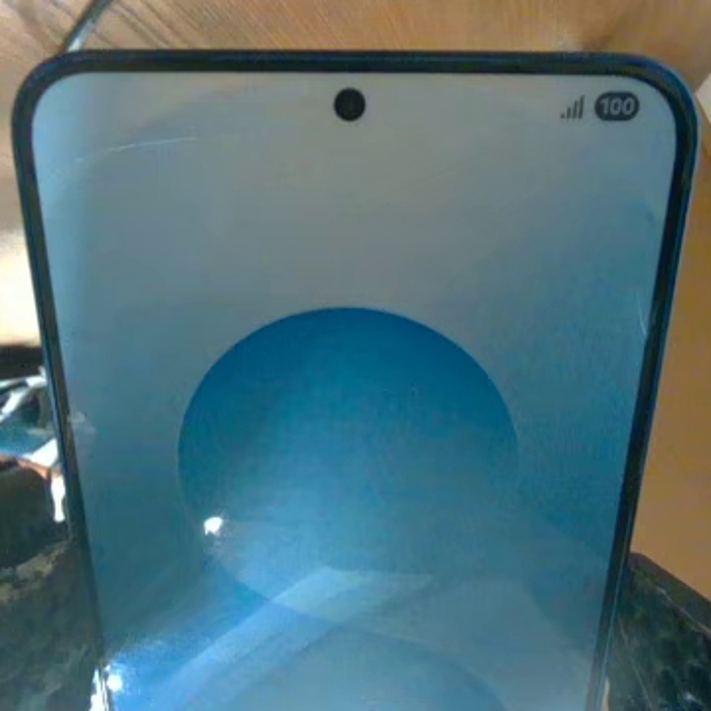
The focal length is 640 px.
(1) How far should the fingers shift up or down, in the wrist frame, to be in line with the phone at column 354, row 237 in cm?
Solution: Up: 5.2 cm.
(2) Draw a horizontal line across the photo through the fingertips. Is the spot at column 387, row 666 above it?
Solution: No.
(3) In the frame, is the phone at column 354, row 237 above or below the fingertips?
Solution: Above.
